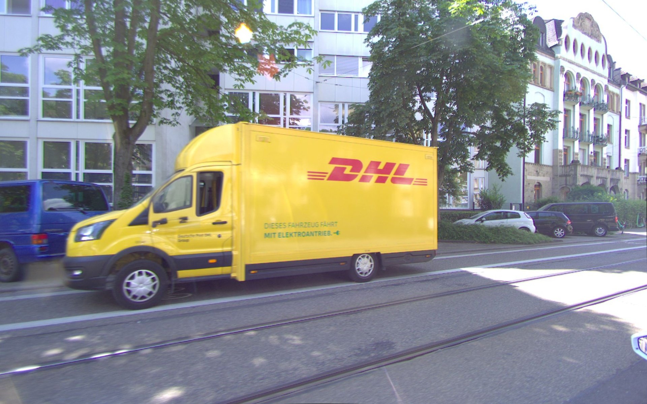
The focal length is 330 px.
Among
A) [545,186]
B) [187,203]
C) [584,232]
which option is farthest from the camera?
[545,186]

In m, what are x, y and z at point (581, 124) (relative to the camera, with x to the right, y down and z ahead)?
(26.66, -8.07, 34.59)

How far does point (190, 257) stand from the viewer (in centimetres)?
512

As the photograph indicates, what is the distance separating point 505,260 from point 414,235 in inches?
151

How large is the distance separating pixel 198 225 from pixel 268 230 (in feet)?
3.69

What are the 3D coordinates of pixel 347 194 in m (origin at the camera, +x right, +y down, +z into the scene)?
(0.41, -0.19, 6.44)

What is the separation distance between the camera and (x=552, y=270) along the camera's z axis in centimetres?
784

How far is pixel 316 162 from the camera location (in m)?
6.12

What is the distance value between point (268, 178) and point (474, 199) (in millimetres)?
23931

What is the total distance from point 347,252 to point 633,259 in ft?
29.3

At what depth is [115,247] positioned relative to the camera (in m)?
4.61

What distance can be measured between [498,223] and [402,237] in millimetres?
10509

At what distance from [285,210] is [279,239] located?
513mm

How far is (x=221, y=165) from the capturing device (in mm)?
5423

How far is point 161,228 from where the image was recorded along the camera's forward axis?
16.2ft

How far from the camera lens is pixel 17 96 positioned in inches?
592

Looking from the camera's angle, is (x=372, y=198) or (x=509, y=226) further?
(x=509, y=226)

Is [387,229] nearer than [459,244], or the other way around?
[387,229]

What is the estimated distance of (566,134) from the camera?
3158cm

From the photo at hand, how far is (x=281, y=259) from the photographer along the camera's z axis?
577cm

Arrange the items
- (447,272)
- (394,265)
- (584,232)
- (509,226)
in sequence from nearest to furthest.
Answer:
1. (447,272)
2. (394,265)
3. (509,226)
4. (584,232)

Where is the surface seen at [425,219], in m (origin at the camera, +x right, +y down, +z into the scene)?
(2.23, 0.32, 7.46)

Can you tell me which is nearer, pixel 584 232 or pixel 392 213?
pixel 392 213
